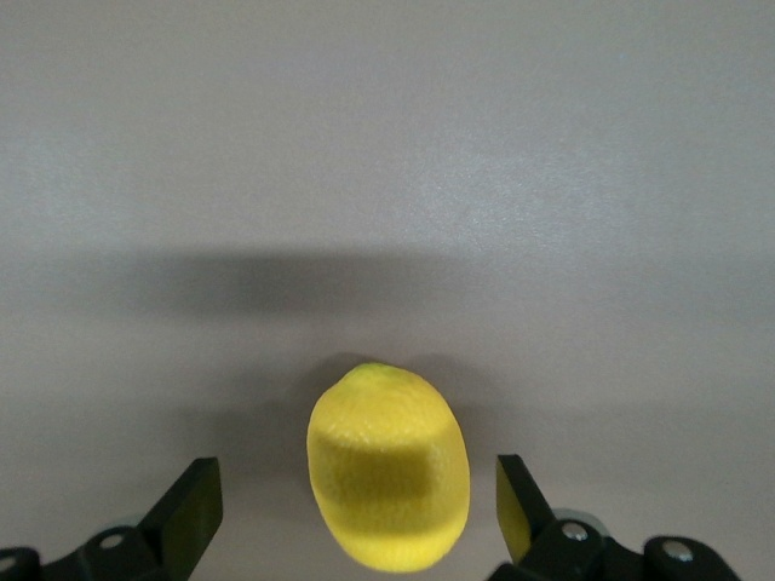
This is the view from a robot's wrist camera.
The separation between the fingertips and the lemon at (385, 448) measures 1.1cm.
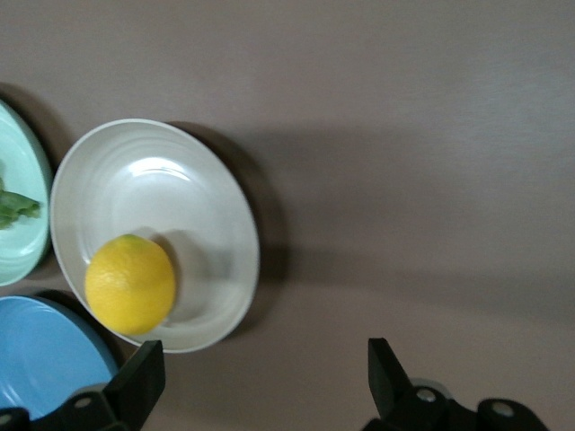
The separation between the fingertips and the lemon at (130, 280) measures 14.4cm.
